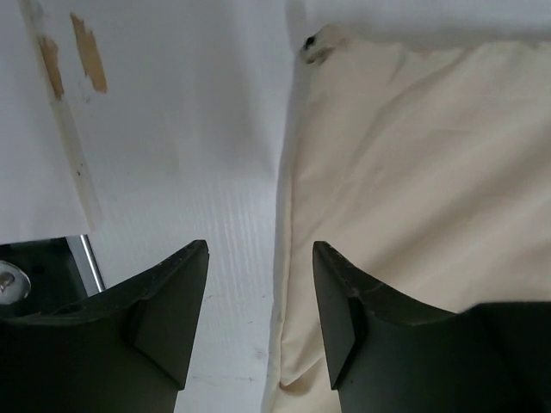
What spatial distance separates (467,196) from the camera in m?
0.207

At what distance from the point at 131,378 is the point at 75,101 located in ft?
0.448

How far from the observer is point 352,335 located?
81 mm

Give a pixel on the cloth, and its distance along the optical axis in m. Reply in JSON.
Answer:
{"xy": [413, 155], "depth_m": 0.190}

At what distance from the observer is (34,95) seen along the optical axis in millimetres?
150

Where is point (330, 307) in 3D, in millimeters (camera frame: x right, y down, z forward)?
(17, 32, 111)

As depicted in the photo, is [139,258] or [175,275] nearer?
[175,275]

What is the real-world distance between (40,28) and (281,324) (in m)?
0.208

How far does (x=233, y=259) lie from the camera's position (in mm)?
205

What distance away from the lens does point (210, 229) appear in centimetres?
19.4

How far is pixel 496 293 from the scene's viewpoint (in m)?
0.247

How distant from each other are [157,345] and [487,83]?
0.655 feet

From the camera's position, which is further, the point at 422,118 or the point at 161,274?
the point at 422,118

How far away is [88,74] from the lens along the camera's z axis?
15.2 centimetres

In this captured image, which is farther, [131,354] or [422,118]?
[422,118]

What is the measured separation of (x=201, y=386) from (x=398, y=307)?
22.4 cm

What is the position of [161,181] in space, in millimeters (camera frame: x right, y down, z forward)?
(-62, -16, 178)

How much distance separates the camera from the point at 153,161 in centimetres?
17.3
